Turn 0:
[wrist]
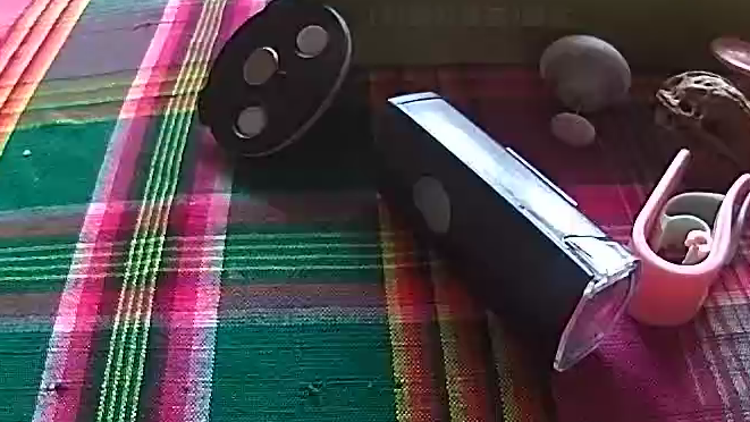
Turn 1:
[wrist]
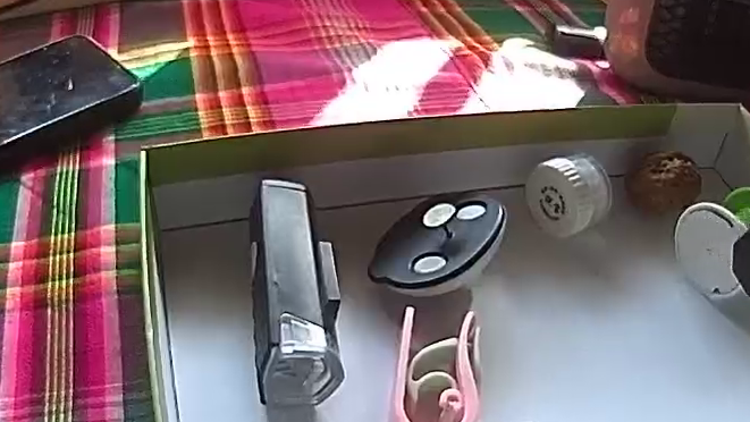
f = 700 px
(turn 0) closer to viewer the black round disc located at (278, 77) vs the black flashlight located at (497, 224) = The black flashlight.
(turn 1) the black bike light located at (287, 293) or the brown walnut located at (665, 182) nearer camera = The black bike light.
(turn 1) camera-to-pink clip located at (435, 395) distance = 7 in.
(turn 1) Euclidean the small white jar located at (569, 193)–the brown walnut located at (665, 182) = 2 in.
